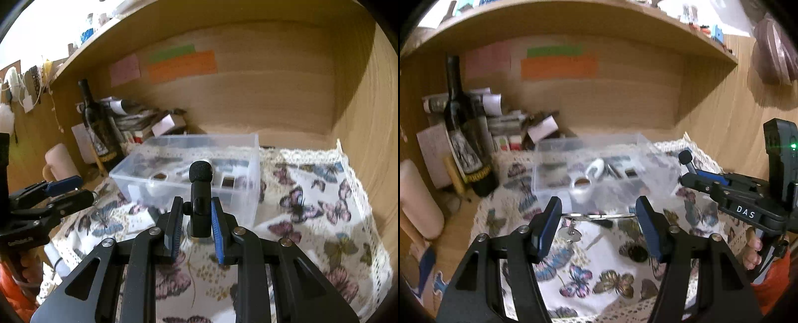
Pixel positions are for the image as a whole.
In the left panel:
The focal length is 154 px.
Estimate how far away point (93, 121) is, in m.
0.323
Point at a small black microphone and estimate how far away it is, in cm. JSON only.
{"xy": [201, 196], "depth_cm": 11.3}
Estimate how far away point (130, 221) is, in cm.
24.7
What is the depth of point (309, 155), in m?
0.282
